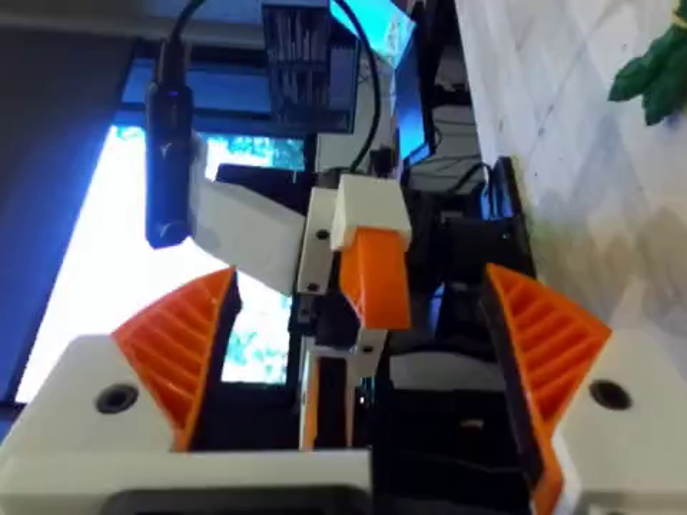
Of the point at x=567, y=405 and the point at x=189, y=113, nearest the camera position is the point at x=567, y=405.
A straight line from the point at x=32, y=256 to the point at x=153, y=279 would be 0.6m long.
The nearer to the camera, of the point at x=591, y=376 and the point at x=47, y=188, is the point at x=591, y=376.
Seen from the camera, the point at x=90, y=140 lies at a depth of 2.8m.
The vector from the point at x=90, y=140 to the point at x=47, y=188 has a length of 0.3m.
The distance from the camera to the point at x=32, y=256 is 2.5m.
